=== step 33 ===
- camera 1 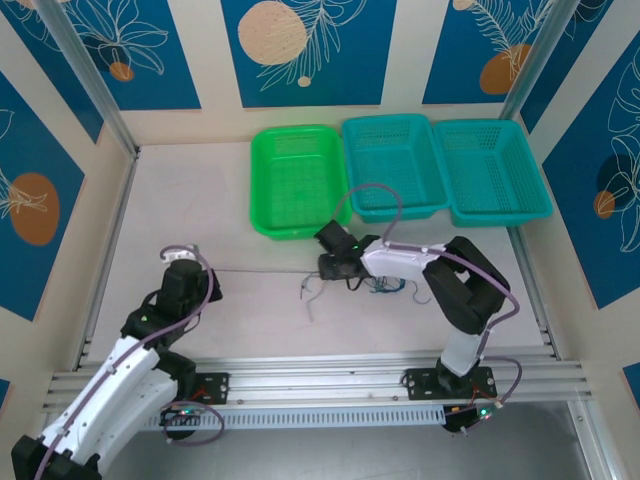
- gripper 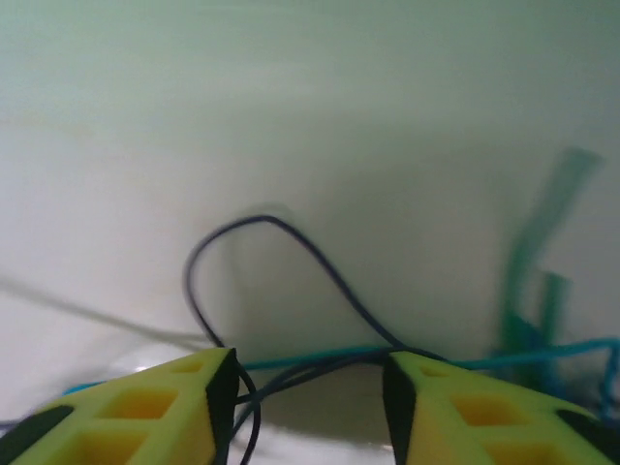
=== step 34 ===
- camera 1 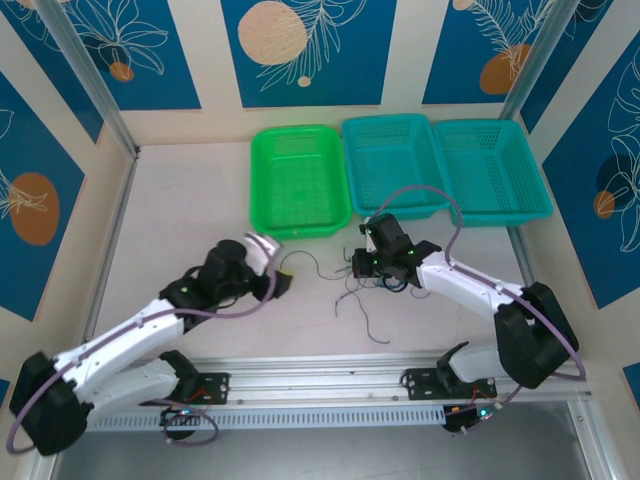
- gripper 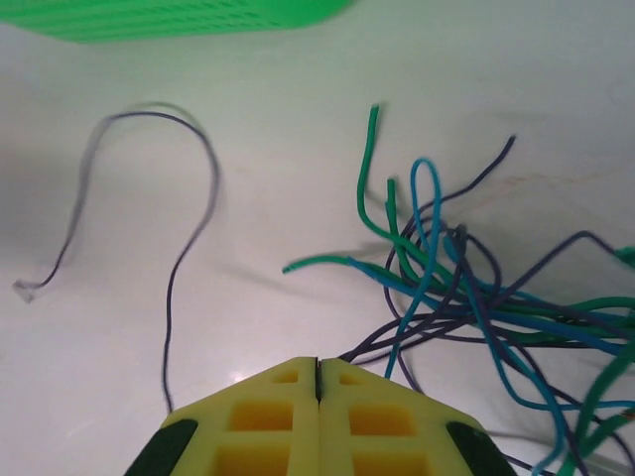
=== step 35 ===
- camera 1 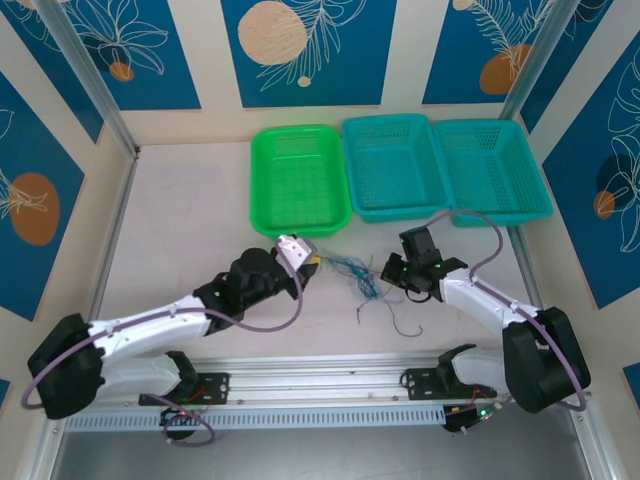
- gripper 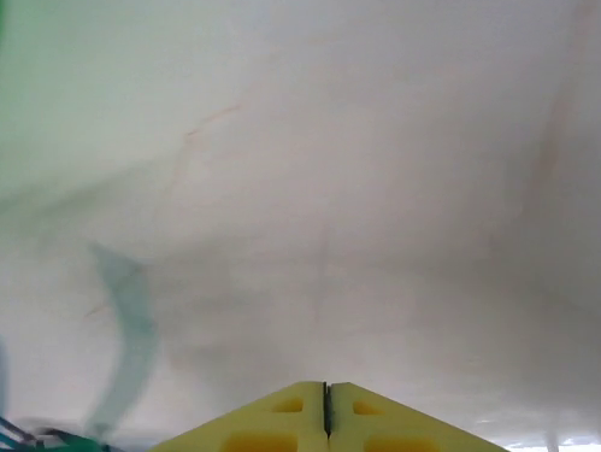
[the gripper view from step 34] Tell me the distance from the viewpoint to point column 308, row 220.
17.7 centimeters
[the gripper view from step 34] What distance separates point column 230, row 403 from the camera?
6.9 centimeters
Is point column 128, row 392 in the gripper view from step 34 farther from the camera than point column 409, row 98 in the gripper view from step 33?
yep
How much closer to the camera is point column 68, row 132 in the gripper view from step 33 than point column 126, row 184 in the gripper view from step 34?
11.3 centimeters
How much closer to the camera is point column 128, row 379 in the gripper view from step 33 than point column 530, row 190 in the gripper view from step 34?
7.0 centimeters
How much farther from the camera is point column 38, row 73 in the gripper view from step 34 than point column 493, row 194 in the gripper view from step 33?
16.0 centimeters
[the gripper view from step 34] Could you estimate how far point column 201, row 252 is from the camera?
19.9 centimeters
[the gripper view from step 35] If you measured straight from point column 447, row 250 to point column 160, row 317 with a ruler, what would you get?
10.1 centimeters
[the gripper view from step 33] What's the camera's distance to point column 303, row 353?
10.1 centimeters
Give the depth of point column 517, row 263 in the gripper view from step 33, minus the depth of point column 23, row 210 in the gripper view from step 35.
-10.4 centimeters
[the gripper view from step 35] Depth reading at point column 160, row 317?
16.5 centimeters
